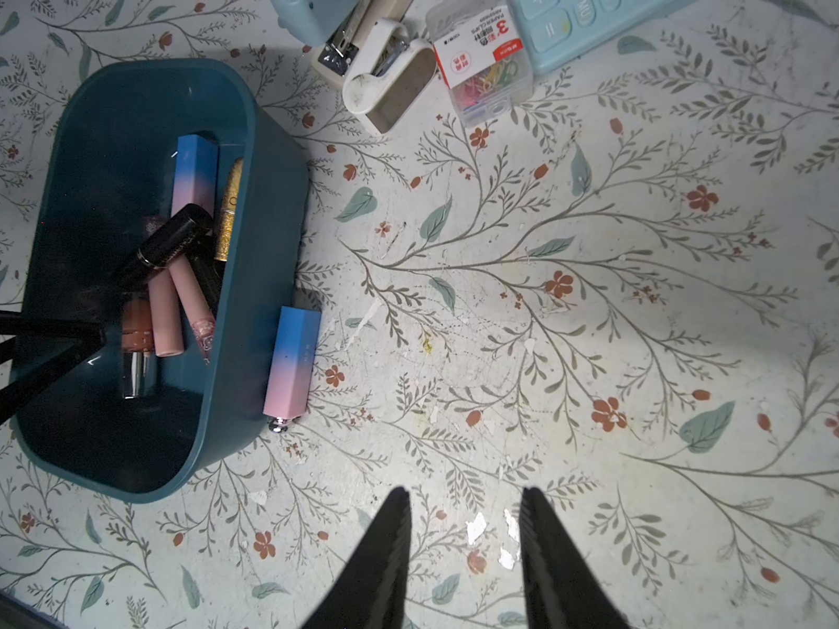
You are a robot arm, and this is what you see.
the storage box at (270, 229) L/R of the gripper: left
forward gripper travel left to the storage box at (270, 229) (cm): 15.3
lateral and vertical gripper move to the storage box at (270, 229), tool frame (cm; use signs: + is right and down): -12.6, -3.0
